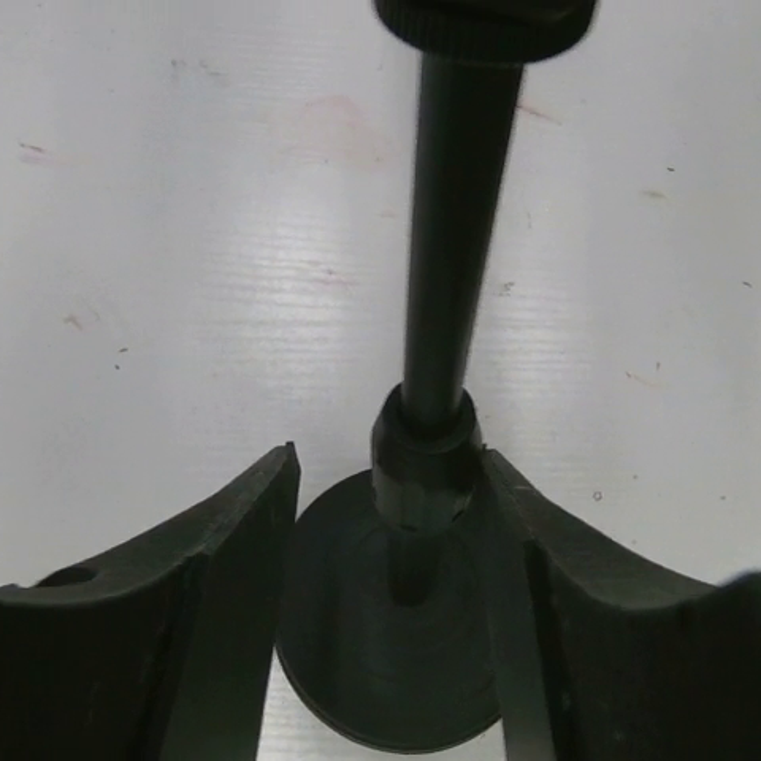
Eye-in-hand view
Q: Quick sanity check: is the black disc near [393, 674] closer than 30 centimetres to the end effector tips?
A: Yep
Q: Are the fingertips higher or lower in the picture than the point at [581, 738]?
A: Higher
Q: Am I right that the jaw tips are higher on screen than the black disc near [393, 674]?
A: Yep
